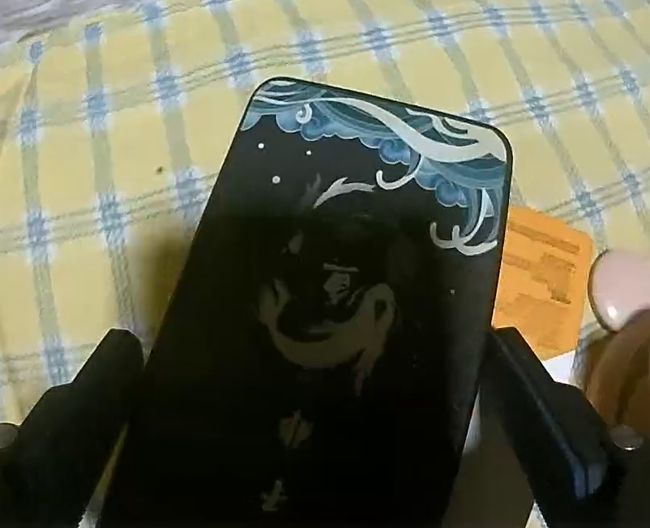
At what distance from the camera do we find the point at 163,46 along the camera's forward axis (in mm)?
181

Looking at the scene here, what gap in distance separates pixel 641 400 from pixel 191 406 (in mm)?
137

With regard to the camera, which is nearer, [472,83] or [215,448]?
[215,448]

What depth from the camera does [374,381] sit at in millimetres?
101

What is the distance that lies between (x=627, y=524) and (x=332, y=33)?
0.191m

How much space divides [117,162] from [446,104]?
0.127 metres

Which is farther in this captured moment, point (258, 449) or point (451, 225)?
point (451, 225)

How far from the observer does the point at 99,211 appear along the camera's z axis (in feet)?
0.528

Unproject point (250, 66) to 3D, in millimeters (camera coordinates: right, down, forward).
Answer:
(-29, -76, 180)

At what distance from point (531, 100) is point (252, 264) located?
0.475 ft

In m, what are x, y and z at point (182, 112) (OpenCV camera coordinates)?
(-0.053, -0.055, 0.173)

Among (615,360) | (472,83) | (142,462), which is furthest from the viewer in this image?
(472,83)

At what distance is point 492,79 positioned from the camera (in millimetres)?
187

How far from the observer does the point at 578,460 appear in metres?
0.069

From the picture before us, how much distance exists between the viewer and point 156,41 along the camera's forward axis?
0.596 ft

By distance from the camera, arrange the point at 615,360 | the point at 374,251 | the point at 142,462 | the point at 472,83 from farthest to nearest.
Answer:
the point at 472,83 → the point at 615,360 → the point at 374,251 → the point at 142,462

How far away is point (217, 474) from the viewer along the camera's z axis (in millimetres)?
91

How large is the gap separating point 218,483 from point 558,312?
96mm

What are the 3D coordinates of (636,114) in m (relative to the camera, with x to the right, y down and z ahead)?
(0.144, -0.064, 0.189)

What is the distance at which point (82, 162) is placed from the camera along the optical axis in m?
0.165

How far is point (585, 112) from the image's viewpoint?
0.187 meters

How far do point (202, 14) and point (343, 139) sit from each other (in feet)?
0.373

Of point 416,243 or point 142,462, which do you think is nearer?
point 142,462
